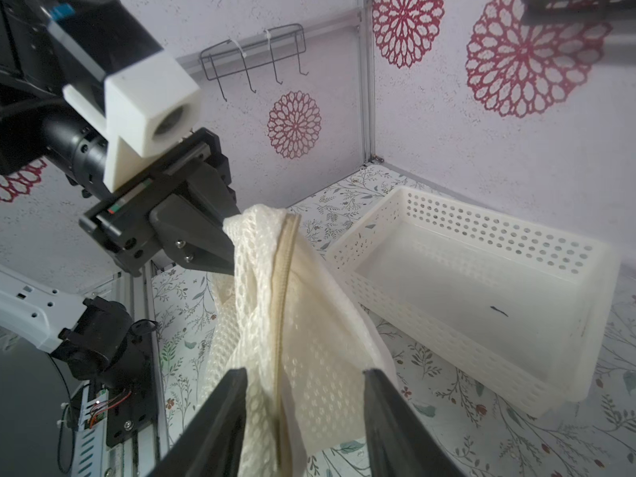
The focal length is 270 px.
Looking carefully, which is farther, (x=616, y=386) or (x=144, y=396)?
(x=144, y=396)

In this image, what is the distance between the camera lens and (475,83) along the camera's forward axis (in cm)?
56.7

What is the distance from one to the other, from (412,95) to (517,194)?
331 mm

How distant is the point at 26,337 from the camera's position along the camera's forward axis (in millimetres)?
317

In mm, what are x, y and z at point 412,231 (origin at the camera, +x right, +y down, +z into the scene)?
(206, -14, 597)

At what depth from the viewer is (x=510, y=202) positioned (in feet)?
2.01

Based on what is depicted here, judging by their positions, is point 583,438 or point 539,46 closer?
point 583,438

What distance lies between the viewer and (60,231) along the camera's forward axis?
0.56 metres

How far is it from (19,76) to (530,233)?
2.021 ft

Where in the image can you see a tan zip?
[285,280]

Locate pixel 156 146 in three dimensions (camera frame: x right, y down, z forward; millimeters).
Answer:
(-73, -39, 116)

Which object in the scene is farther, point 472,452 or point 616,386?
point 616,386

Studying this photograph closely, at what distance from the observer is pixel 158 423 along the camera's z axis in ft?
1.29

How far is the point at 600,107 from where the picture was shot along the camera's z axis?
0.44 metres

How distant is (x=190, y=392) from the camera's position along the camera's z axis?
1.374 feet

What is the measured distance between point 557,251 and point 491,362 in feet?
0.79

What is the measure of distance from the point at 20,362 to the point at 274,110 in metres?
0.76

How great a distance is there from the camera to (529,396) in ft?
1.05
